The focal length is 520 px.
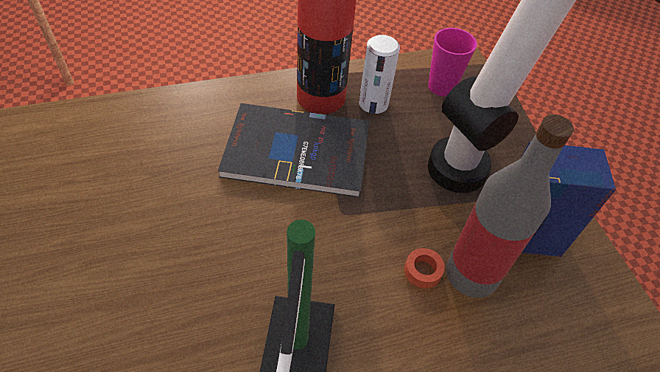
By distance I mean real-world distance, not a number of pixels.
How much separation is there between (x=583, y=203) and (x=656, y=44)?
1889mm

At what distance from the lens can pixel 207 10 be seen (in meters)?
2.107

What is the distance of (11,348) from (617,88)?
205.4 cm

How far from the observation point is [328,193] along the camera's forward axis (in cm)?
81.6

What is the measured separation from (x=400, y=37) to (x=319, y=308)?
1.605 metres

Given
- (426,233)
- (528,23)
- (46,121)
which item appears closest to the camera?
(528,23)

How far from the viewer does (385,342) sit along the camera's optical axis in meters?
0.678

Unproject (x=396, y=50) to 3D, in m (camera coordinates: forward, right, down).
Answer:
(0.829, 0.105, -0.213)

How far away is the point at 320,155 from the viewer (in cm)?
84.1

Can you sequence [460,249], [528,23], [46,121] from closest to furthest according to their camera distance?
1. [528,23]
2. [460,249]
3. [46,121]

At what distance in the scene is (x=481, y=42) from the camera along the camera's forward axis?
208.6 cm

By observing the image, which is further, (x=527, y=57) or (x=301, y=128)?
(x=301, y=128)

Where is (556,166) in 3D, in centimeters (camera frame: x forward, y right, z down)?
(65.6, 28.3, -2.4)

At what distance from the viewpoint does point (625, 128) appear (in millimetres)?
1838

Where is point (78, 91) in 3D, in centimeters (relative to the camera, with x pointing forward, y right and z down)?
(179.2, -85.9, -32.3)

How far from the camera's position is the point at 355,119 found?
89.3cm

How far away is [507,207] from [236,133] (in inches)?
18.18

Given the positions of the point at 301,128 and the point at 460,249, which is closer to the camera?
the point at 460,249

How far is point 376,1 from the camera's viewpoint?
2.216 metres

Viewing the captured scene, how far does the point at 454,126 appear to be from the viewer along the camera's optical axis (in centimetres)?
77.9

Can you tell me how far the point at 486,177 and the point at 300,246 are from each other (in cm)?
46.5

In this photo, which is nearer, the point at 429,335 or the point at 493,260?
the point at 493,260

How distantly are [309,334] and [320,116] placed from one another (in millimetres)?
384
